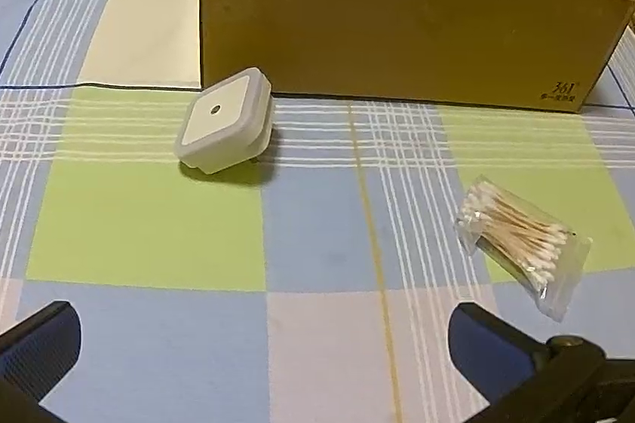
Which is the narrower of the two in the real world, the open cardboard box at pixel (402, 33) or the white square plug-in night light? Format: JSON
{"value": "white square plug-in night light"}
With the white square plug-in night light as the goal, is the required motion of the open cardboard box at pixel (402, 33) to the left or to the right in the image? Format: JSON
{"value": "left"}
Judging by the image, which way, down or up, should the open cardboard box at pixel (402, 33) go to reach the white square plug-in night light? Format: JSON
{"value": "down"}
